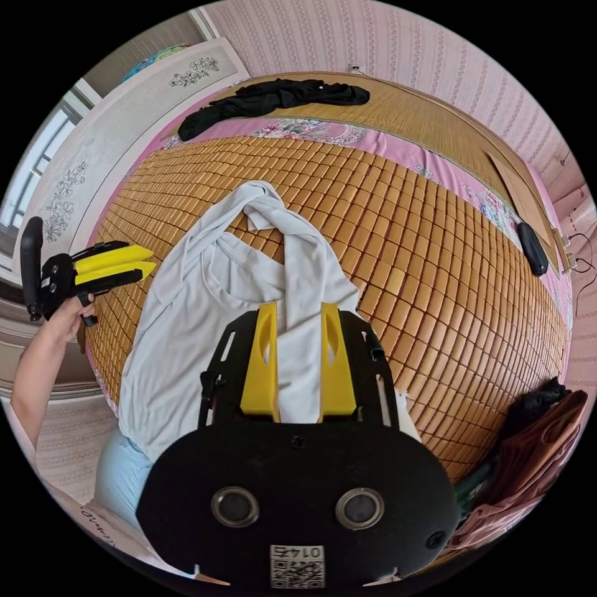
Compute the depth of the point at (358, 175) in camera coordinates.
10.2 inches

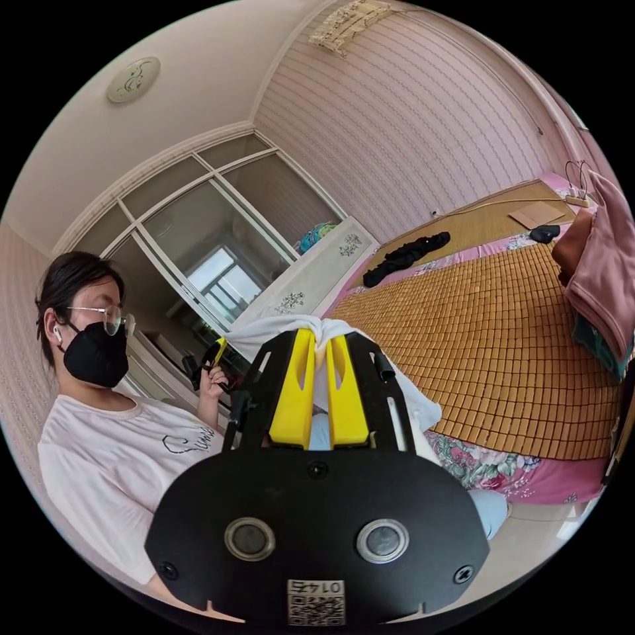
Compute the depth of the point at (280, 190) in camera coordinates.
73.4 inches

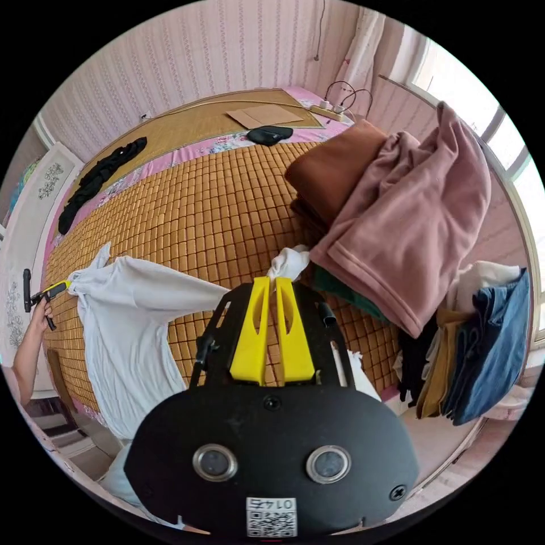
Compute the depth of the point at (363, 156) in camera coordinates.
7.1 inches

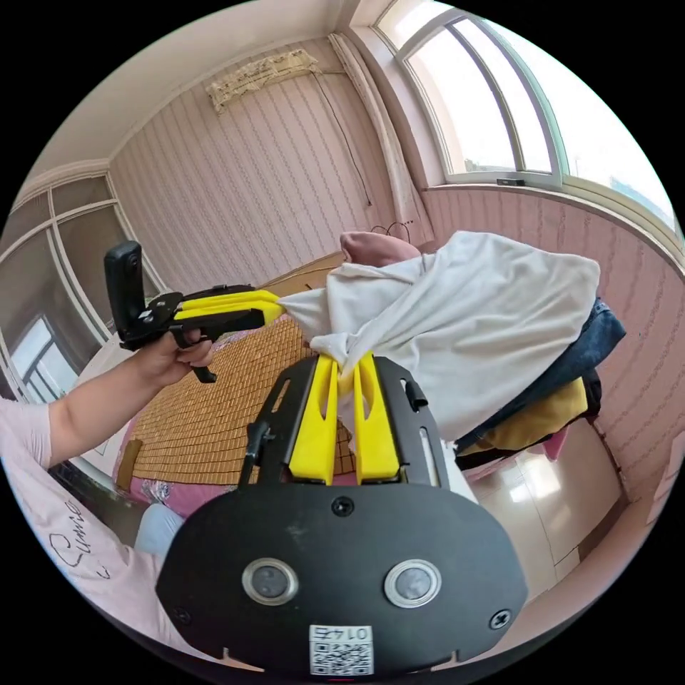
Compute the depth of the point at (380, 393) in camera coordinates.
3.4 inches

